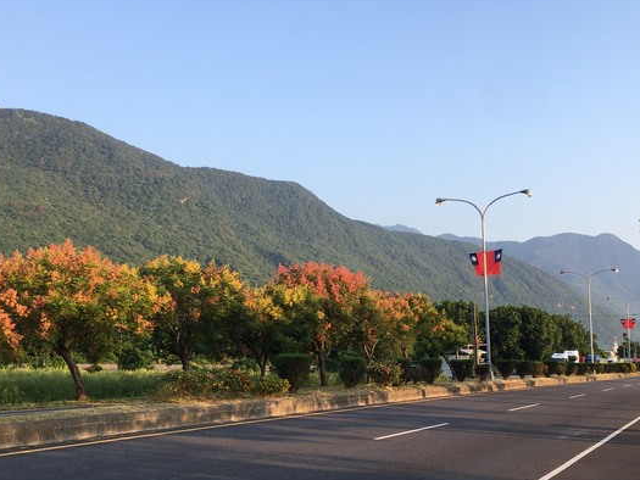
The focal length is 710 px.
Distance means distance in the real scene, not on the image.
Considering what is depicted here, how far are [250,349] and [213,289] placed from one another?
4.18m

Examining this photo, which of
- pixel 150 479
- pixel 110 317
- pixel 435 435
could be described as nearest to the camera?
pixel 150 479

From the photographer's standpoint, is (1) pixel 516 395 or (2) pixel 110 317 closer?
(2) pixel 110 317

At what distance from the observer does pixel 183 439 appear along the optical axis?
1403cm

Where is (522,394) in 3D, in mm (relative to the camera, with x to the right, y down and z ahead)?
(9302, 7093, 32065)

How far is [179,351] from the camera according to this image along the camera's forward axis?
1311 inches

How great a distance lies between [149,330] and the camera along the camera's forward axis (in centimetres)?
3035

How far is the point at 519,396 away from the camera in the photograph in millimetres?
29811

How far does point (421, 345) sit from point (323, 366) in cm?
3069

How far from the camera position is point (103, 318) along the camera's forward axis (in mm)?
25924

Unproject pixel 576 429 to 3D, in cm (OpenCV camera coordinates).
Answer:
(593, 439, 1607)

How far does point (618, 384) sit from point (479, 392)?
790 inches

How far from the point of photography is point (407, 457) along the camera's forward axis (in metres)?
11.4

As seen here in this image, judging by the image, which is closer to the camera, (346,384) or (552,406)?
(552,406)

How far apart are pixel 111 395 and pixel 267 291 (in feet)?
28.4

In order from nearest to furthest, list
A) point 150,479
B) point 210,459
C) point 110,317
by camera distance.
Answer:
1. point 150,479
2. point 210,459
3. point 110,317

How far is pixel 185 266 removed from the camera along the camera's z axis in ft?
109

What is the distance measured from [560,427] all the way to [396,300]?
31.3m

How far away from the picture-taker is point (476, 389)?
34.4 m

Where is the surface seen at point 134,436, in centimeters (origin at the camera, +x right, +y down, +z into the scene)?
(-380, 405, 1458)

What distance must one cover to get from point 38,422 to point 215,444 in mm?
3622

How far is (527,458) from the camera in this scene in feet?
37.3

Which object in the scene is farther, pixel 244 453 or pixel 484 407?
pixel 484 407
